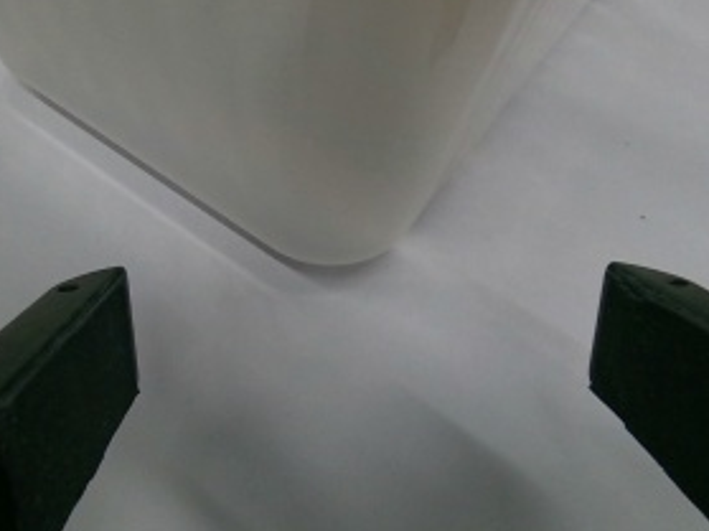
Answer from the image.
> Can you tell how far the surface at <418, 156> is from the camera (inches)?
Approx. 4.0 in
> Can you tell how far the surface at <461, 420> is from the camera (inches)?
Approx. 4.9 in
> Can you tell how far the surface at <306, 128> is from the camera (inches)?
Approx. 3.6 in
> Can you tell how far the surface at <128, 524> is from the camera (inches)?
Approx. 4.0 in
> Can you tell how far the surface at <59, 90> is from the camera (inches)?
Approx. 5.2 in
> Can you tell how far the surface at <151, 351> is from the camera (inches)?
Approx. 4.7 in
